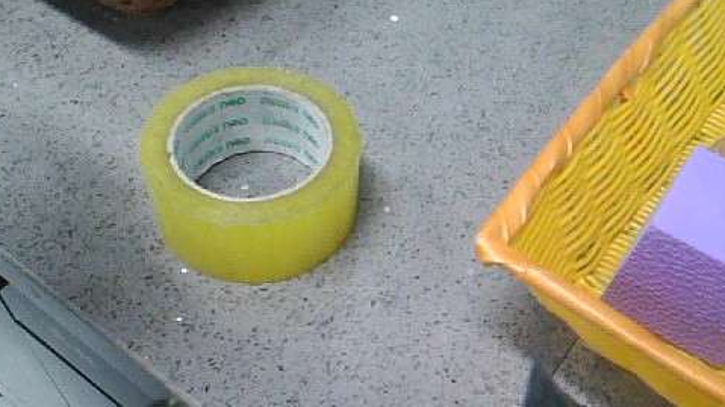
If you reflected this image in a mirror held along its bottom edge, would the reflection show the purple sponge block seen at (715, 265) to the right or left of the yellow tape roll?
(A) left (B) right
(B) right
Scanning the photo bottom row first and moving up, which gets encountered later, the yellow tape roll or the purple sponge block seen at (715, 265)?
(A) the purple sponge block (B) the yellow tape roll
(B) the yellow tape roll
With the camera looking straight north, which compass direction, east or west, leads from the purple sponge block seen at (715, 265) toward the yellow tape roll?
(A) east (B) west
(B) west
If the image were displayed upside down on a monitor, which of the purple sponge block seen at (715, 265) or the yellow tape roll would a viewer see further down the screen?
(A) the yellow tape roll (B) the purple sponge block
(A) the yellow tape roll
